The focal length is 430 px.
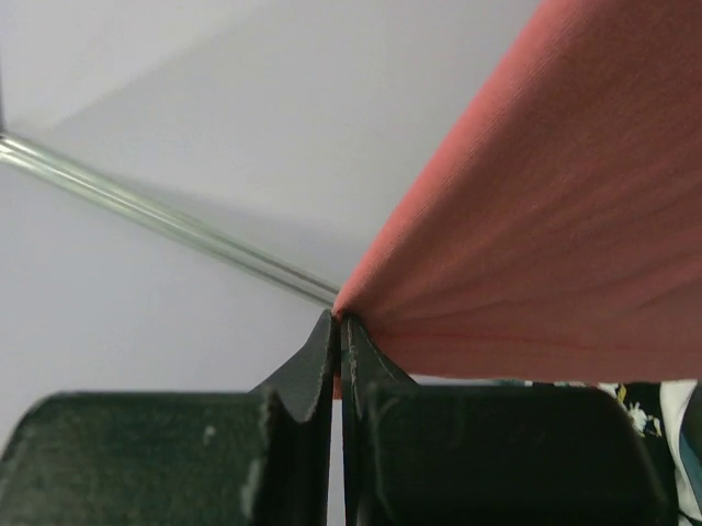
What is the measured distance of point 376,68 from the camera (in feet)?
1.491

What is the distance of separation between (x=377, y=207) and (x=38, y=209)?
0.476 metres

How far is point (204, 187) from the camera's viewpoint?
1.993ft

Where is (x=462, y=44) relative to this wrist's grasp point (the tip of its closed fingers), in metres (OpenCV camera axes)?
(0.112, -0.237, 0.273)

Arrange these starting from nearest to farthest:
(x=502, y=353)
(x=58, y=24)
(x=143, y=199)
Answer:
1. (x=502, y=353)
2. (x=58, y=24)
3. (x=143, y=199)

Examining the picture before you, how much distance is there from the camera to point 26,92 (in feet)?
1.885

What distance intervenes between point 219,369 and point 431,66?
1.409 feet

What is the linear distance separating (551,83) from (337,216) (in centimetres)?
48.5

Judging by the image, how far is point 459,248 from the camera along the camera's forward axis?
0.132 meters

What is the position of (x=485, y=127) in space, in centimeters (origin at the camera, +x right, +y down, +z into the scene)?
(3.6, -3.7, 11.6)

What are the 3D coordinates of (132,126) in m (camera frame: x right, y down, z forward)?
(-0.293, -0.185, 0.569)

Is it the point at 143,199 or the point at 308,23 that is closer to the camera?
the point at 308,23

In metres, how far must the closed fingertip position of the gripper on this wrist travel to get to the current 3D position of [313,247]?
0.490

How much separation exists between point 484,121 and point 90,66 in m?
0.586

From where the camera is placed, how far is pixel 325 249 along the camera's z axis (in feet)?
2.074

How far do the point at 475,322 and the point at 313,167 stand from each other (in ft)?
1.425

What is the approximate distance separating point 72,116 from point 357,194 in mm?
405

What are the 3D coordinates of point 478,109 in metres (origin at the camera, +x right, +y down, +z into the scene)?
(0.035, -0.043, 0.117)

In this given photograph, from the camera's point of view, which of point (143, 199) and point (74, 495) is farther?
point (143, 199)

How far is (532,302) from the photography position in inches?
5.80

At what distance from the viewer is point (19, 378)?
0.482 m

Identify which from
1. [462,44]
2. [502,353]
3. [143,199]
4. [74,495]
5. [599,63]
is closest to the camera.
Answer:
[74,495]

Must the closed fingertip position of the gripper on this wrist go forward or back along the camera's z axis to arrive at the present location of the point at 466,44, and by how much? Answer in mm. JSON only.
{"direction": "forward", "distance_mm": 272}

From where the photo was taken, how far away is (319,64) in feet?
1.524

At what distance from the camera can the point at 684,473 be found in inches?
16.87

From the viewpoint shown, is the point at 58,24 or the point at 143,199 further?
the point at 143,199

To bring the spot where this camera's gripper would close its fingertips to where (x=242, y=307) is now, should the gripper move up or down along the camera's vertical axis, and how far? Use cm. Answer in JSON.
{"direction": "down", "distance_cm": 4.1}
